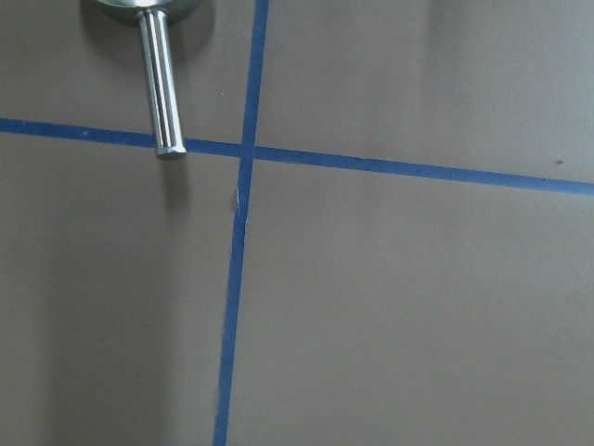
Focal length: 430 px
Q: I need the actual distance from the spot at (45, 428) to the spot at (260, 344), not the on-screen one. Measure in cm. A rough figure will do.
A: roughly 17 centimeters
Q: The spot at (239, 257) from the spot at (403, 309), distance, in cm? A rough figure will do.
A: Around 14 centimeters.
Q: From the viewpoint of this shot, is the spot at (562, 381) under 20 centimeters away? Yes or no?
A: No.
